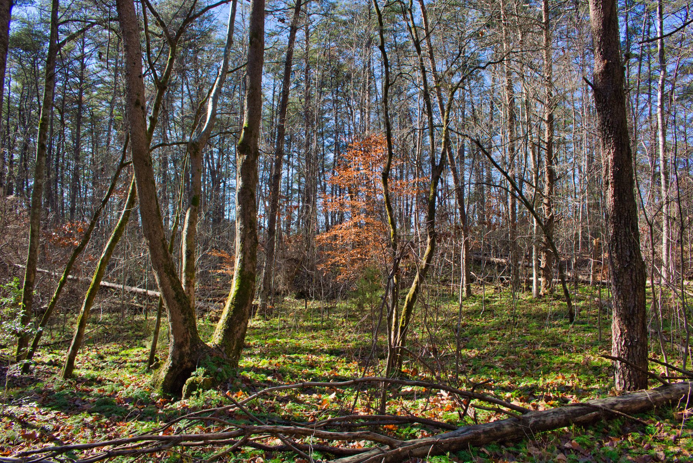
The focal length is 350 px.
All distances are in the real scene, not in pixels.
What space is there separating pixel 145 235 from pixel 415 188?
27.1 feet

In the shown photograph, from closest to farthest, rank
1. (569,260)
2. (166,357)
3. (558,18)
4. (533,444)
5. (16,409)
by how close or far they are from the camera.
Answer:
(533,444)
(16,409)
(166,357)
(558,18)
(569,260)

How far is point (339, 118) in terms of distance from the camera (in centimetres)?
2389

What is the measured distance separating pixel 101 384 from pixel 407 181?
925cm

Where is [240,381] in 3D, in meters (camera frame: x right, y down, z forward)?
(-1.49, 2.10, 4.97)

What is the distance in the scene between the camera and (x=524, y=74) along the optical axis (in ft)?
26.1

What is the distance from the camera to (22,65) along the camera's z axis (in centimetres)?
1631

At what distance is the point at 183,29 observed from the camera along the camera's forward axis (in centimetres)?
597

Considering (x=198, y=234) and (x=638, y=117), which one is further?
(x=198, y=234)

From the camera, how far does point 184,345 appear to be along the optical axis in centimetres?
485

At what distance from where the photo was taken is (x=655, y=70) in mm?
10789

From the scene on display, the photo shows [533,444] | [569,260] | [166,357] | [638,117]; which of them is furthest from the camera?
[569,260]

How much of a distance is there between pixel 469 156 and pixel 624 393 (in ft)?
44.5

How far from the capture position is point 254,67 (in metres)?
6.00

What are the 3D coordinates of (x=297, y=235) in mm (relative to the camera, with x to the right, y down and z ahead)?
(-2269, 187, 16406)

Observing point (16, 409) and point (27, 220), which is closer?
point (16, 409)

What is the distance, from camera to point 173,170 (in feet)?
73.6

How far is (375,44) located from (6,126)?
19.7 metres

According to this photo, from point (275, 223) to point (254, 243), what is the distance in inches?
226

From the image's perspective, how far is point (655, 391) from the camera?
3.47 meters

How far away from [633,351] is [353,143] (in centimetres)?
993

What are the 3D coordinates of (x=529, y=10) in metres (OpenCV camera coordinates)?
(5.26, -6.33, 10.17)

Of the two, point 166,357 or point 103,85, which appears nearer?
point 166,357
